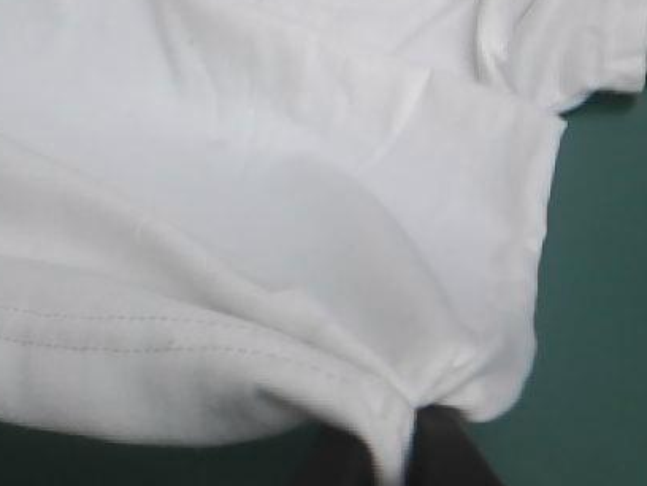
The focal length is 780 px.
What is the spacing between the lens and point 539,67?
371mm

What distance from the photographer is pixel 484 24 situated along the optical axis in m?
0.370

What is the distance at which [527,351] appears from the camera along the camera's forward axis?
329 millimetres

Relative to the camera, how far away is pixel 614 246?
0.357 metres

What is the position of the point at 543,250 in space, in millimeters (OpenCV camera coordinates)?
(102, 3, 358)

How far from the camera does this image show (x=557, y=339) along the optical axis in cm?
34.1

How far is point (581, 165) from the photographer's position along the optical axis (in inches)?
14.77

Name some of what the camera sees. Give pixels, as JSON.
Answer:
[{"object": "sleeve", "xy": [622, 13]}]

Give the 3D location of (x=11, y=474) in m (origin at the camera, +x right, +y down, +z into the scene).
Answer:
(-0.126, 0.094, 0.333)

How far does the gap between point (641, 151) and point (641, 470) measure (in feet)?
0.502

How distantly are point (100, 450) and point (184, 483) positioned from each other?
0.126 feet

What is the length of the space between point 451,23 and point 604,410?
0.193 meters

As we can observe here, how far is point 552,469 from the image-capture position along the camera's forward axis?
0.320 metres

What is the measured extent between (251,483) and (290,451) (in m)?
0.020

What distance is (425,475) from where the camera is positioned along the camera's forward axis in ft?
0.305
